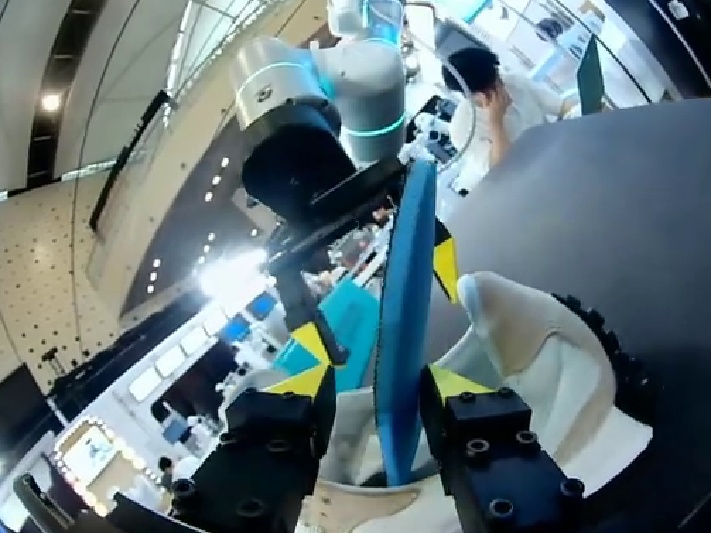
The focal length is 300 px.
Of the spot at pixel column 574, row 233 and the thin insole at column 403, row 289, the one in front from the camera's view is the thin insole at column 403, row 289.
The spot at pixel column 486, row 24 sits 3.0 m from the camera.
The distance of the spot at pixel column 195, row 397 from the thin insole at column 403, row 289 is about 6.2 m.
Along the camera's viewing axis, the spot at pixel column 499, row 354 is 0.1 m out.
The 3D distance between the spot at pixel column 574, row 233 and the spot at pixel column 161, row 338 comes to 6.7 m.
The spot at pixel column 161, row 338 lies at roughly 5.2 m from the camera.
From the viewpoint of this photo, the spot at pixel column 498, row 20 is 2.7 m away.
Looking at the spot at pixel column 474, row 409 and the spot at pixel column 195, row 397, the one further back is the spot at pixel column 195, row 397.
